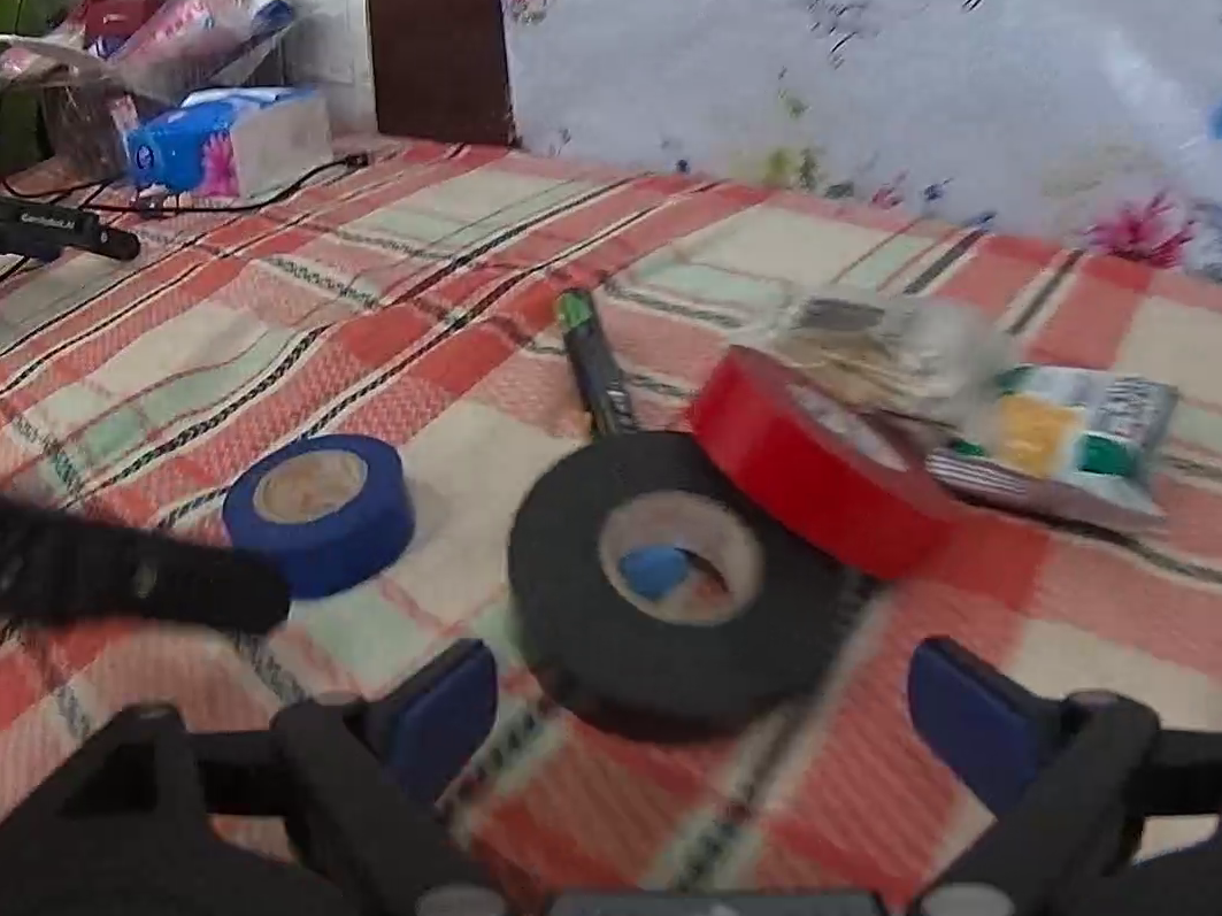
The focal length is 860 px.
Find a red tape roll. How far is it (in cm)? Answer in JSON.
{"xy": [809, 459], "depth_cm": 18.0}
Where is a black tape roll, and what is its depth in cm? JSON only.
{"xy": [612, 646], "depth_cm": 16.8}
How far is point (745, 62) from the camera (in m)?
0.444
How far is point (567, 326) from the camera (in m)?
0.297
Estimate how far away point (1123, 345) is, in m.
0.301
